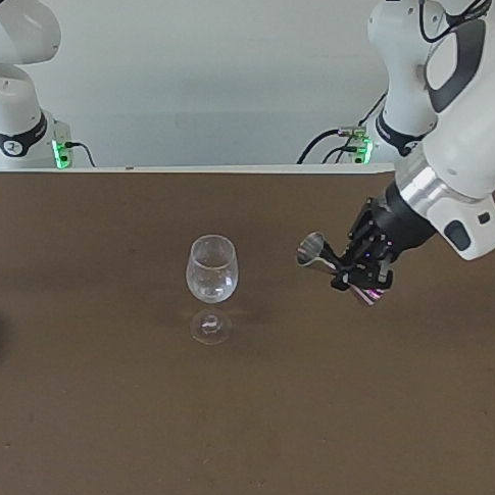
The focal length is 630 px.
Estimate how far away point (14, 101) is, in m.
1.208
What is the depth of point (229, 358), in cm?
100.2
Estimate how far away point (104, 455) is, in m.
0.906
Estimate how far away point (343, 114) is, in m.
1.912
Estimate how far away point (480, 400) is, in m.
0.965
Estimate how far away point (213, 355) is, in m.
1.007
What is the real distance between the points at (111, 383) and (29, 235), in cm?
35.1
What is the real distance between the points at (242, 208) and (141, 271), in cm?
24.1
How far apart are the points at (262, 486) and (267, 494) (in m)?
0.013
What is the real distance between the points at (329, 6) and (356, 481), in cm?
125.4
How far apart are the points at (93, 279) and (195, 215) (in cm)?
23.1
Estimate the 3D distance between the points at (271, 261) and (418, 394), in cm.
33.7
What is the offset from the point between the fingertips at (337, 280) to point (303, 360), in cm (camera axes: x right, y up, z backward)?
-1.8, -12.5, -18.4
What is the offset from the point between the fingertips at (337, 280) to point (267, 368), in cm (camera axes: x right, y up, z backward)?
-7.6, -13.7, -17.4
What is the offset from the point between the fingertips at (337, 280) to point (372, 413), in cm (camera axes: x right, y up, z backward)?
7.8, -20.0, -13.1
